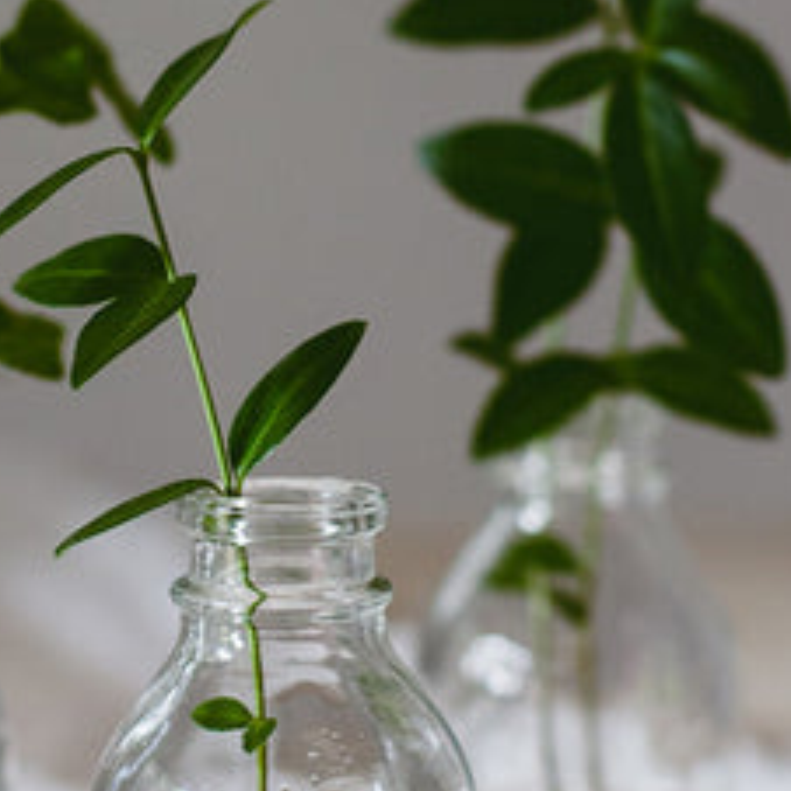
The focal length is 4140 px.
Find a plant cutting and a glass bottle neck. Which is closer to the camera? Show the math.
Plant cutting: at (603, 257), depth ≈ 68.8 cm
Glass bottle neck: at (285, 551), depth ≈ 59.3 cm
Compare the depths: 59.3 < 68.8
Closer: glass bottle neck
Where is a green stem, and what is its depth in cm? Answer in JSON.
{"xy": [246, 565], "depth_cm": 59.4}
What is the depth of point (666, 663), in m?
0.76
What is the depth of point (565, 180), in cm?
67.0
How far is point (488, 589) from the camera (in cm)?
75.7
